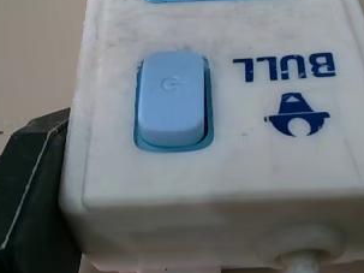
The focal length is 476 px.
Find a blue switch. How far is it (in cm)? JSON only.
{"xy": [171, 103], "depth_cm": 7.6}
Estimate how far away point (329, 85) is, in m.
0.08
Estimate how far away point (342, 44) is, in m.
0.09
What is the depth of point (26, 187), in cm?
6.6
